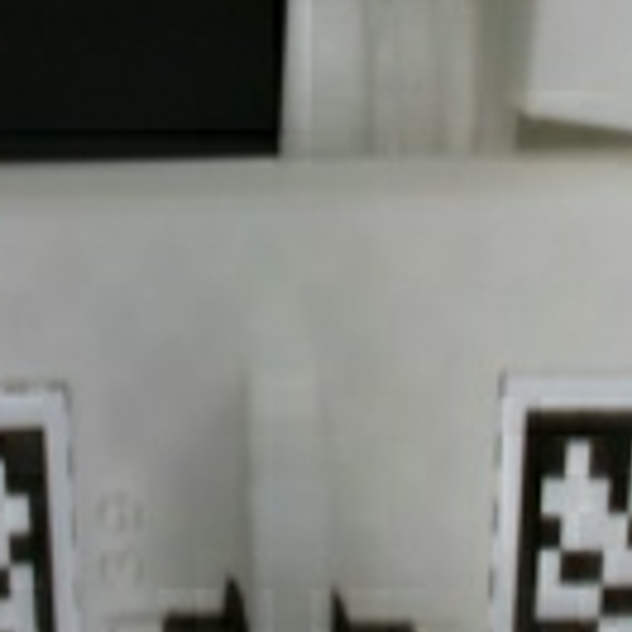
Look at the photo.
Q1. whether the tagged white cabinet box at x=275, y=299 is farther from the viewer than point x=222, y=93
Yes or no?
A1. No.

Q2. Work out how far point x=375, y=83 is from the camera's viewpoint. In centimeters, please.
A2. 10.0

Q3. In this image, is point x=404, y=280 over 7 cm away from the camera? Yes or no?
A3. Yes.

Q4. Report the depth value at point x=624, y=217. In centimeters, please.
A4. 10.3

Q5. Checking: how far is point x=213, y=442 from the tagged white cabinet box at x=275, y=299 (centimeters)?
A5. 1.4

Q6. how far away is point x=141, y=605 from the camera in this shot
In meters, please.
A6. 0.107

